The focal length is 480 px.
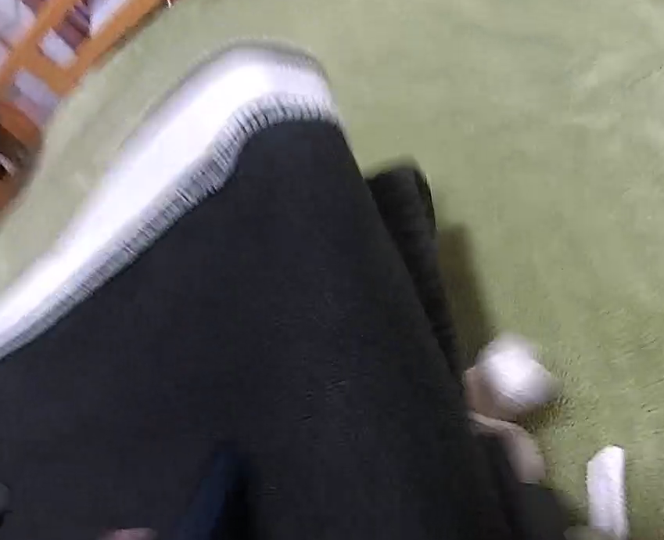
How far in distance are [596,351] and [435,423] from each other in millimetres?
63

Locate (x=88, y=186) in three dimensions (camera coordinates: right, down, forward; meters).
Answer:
(-0.299, -0.108, 0.539)

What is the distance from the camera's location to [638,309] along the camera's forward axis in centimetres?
11.7

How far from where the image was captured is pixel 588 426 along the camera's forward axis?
11.0 cm

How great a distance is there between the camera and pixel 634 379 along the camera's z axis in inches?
4.27

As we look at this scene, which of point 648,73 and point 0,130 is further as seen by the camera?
point 0,130

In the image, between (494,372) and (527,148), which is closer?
(494,372)

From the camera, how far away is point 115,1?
1.64 meters

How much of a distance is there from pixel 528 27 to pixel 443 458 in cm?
22.8

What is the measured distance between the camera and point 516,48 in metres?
0.21

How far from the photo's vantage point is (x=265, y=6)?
1.686 ft

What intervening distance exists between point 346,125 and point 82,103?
3.147 feet

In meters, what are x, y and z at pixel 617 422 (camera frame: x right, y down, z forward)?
(0.074, 0.038, 0.106)

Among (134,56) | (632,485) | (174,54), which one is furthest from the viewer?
(134,56)

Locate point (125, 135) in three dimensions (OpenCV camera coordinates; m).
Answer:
(-0.259, -0.174, 0.554)

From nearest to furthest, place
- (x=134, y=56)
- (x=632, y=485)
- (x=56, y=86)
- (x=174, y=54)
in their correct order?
(x=632, y=485), (x=174, y=54), (x=134, y=56), (x=56, y=86)

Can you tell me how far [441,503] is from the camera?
0.08m

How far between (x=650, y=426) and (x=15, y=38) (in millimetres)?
2710

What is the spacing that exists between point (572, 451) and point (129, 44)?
1168 millimetres

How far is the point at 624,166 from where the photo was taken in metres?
0.14

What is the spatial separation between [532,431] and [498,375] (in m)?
0.02

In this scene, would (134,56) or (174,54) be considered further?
(134,56)

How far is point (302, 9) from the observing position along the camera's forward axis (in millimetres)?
433
